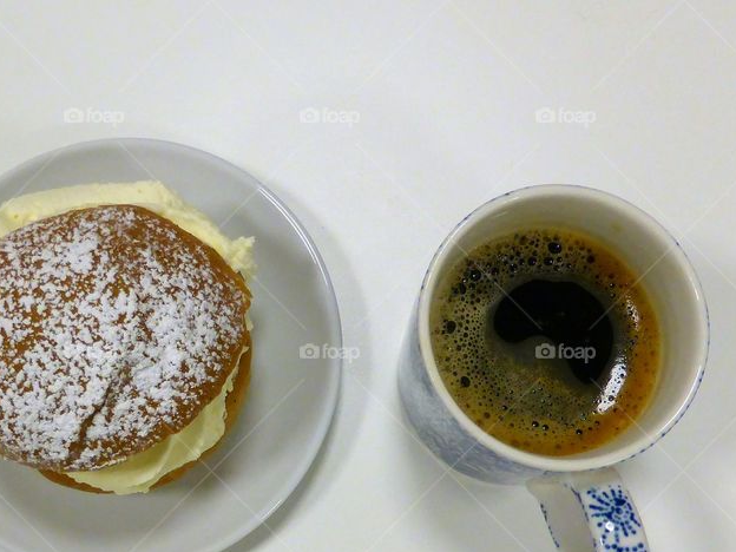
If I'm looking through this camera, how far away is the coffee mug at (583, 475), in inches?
11.2 inches, roughly.

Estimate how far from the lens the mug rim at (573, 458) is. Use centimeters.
Estimated at 27.7 centimeters.

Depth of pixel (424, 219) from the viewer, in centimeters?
Pixel (424, 219) sits about 37.4 centimeters away.

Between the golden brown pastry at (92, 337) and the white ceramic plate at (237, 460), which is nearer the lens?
Should be the golden brown pastry.

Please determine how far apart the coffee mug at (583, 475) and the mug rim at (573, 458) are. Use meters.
Close to 0.010 meters.

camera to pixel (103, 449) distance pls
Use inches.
Roughly 12.0 inches.

